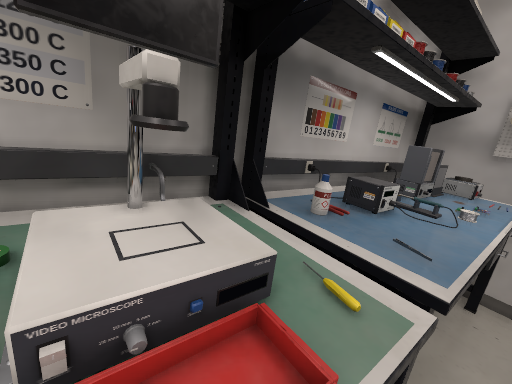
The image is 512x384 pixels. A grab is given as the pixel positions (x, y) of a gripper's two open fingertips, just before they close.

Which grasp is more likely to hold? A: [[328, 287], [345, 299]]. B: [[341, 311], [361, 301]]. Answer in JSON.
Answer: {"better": "B", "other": "too_narrow"}

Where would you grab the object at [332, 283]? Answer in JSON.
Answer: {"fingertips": [[330, 302], [369, 305]]}

